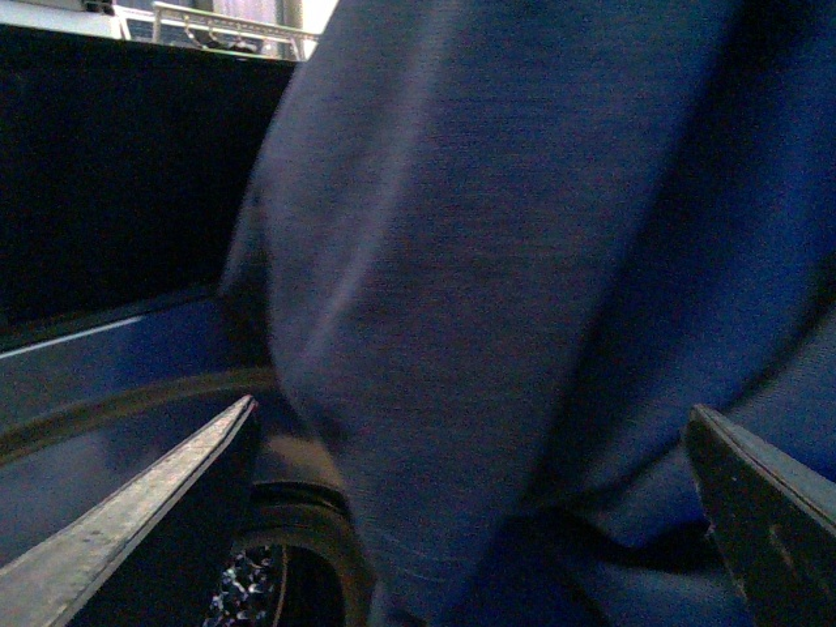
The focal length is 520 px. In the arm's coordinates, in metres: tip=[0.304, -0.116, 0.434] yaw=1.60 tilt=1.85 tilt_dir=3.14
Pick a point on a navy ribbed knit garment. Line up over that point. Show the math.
Navy ribbed knit garment: at (521, 261)
Where the gripper would land: (470, 415)
Error right in the picture ≈ 0.010 m
Error up in the picture ≈ -0.003 m
Picture right, in the arm's axes = (cos(yaw), sin(yaw)) = (cos(1.60), sin(1.60)) = (-0.029, 1.000)
Picture up, in the arm's axes = (-sin(yaw), cos(yaw)) = (-1.000, -0.029)
Move = error right · picture right + error up · picture up = 0.010 · (-0.029, 1.000) + (-0.003) · (-1.000, -0.029) = (0.003, 0.010) m
Target = tip + move = (0.304, -0.116) + (0.003, 0.010) = (0.307, -0.106) m
Length of the move = √(0.003² + 0.010²) = 0.010 m
Lined up already (within 0.02 m)? 0.010 < 0.02, so yes
